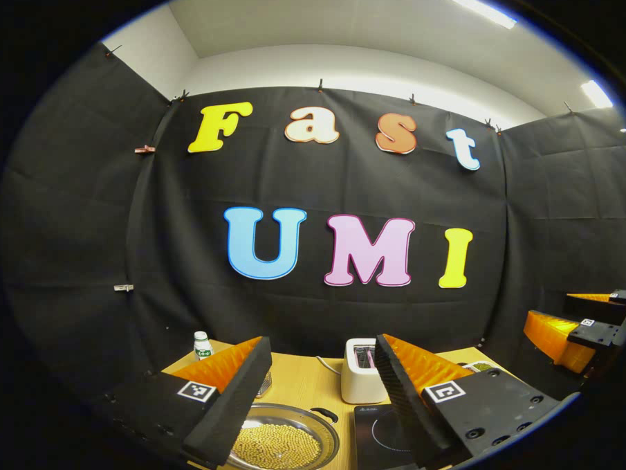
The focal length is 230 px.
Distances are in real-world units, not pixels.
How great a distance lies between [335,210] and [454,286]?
654 mm

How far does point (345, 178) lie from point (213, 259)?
25.99 inches

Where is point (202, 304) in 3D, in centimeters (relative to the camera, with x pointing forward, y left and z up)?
(82.6, 47.9, -33.5)

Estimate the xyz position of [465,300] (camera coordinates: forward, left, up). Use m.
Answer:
(0.800, -0.695, -0.339)

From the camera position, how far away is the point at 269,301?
0.844 metres

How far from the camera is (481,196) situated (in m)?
0.815

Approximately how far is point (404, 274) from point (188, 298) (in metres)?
0.925

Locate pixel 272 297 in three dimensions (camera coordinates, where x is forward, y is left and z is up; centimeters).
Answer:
(84.4, 16.2, -28.5)

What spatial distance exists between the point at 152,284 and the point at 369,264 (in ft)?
3.157

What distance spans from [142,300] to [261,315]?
22.98 inches

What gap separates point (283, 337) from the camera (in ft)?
2.742

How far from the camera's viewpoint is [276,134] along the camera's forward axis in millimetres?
866

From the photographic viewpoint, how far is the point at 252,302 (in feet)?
2.772

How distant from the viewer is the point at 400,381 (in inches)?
2.99

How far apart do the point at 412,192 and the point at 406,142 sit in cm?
27.2

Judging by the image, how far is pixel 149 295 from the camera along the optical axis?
77.5cm

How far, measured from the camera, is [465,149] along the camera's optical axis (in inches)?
32.62

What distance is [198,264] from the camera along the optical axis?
2.724 ft
